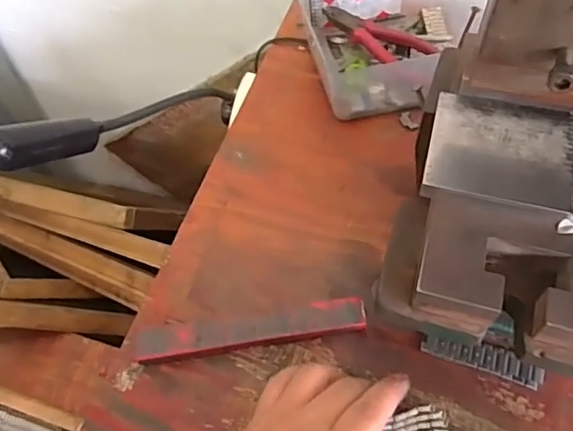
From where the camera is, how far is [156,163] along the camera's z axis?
3.157ft

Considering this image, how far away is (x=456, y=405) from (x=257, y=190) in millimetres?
214

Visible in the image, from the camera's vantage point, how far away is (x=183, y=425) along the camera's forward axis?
326 millimetres

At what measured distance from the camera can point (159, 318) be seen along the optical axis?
0.361m

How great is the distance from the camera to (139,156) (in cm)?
94.9

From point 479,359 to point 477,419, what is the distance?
1.46 inches

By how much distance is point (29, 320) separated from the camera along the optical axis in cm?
58.1

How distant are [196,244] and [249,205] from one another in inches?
2.10

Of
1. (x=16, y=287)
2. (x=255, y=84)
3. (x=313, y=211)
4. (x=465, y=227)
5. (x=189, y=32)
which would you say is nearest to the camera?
(x=465, y=227)

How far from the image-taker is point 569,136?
290 mm

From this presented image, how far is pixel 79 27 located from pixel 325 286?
66.6cm

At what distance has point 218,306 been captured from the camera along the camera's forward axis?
1.198 ft

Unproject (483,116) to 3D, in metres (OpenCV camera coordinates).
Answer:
(0.113, -0.057, 0.300)

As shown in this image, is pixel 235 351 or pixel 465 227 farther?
pixel 235 351

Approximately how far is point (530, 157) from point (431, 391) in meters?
0.155

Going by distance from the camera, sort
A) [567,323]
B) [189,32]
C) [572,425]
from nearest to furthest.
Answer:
[567,323]
[572,425]
[189,32]

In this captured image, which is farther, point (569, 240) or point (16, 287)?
point (16, 287)

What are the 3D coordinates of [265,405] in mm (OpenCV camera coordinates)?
(-12, 107, 298)

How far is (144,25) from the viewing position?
0.767 metres

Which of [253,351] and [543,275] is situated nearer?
[543,275]

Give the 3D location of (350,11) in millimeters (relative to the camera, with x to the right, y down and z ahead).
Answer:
(60, -191, 491)

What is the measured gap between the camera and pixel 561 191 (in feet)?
0.885

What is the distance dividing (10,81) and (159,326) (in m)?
0.715
